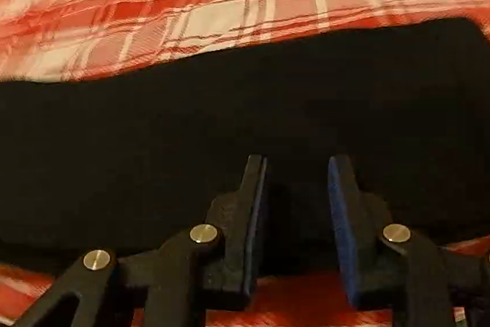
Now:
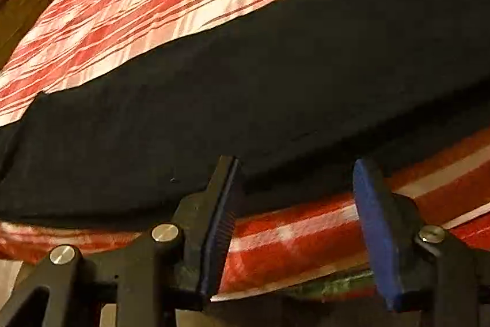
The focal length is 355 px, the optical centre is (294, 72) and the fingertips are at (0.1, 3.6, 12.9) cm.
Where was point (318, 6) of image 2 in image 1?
[120, 109]
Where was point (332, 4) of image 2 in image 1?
[128, 114]
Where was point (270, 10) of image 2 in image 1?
[91, 90]
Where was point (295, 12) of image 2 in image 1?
[103, 105]
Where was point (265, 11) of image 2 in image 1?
[88, 87]
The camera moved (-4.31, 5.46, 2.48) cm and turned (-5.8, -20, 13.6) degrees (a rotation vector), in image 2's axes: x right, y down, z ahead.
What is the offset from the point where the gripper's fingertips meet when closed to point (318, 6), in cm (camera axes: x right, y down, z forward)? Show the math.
Same point in image 1: (120, 109)
Lens distortion: significant, but it mostly cancels in the depth
With the camera's turn undone = (120, 109) rotated by (5.8, 20, -13.6) degrees = (264, 93)
Shift in y = 93 - 6 = 87 px
Pixels from centre = 93 - 72 = 21 px
Depth = (focal length * move down - pixels from centre * move ahead) / shift = (355 * 5.46 - 21 * 2.48) / 87 = (1938.3 - 52.08) / 87 = 1886.22 / 87 = 21.7 cm
Right of the camera = (x - centre x) * depth / focal length = (318 - 294) * 21.7 / 355 = 1.5 cm
Down from the camera = (y - centre y) * depth / focal length = (6 - 72) * 21.7 / 355 = -4.0 cm
From the fingertips = (right, down, depth) - fingertips = (1.5, -4.0, 21.7) - (0.1, 3.6, 12.9) = (1.4, -7.6, 8.8) cm
Is that point where the fingertips would close? no
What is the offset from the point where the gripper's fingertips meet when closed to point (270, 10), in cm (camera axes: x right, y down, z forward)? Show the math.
Same point in image 1: (91, 90)
Lens distortion: too large to triangulate
Depth by eye ~ 25.5 cm
Right of the camera = (x - centre x) * depth / focal length = (270 - 294) * 25.5 / 355 = -1.7 cm
Down from the camera = (y - centre y) * depth / focal length = (10 - 72) * 25.5 / 355 = -4.5 cm
From the fingertips = (right, down, depth) - fingertips = (-1.7, -4.5, 25.5) - (0.1, 3.6, 12.9) = (-1.8, -8.1, 12.6) cm
Is that point where the fingertips would close? no
